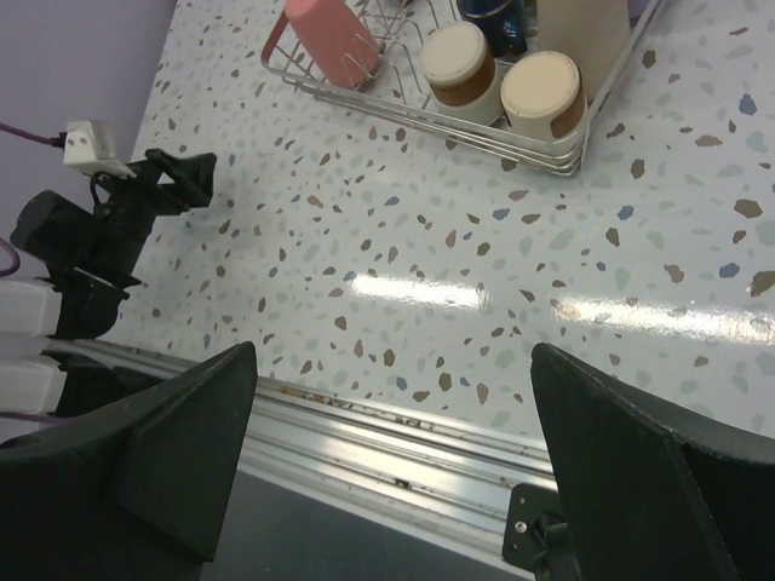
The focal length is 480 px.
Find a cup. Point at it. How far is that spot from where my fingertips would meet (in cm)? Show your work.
Where the fingertips would meet: at (392, 355), depth ≈ 14.9 cm
Cup: at (541, 90), depth ≈ 39.2 cm
Ahead = object depth - fingertip depth = 39.2 - 14.9 = 24.3 cm
Right of the fingertips ≈ 12.1 cm
Down from the fingertips ≈ -19.0 cm
Straight-line distance = √(ahead² + right² + down²) = √(24.3² + 12.1² + (-19.0)²) = 33.1 cm
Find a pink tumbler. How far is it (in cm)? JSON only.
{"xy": [337, 41], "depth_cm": 54.4}
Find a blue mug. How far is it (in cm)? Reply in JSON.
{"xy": [499, 18], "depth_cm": 46.4}
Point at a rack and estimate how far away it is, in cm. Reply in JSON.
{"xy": [409, 108], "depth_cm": 52.6}
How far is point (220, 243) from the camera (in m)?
0.686
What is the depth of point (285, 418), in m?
0.565
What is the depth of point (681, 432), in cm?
7.7
